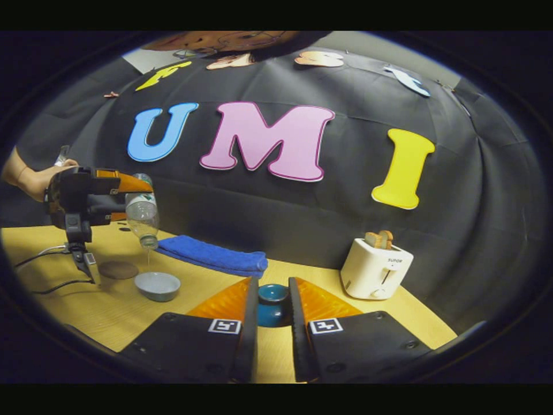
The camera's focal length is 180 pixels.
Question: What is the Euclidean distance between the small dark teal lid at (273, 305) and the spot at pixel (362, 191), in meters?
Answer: Approx. 0.456 m

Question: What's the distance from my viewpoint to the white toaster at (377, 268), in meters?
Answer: Approx. 0.301 m

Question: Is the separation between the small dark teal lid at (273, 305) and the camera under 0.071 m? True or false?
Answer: False

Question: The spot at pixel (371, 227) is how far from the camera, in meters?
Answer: Approx. 0.474 m

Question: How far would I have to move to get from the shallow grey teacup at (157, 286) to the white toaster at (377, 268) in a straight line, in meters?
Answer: Approx. 0.443 m

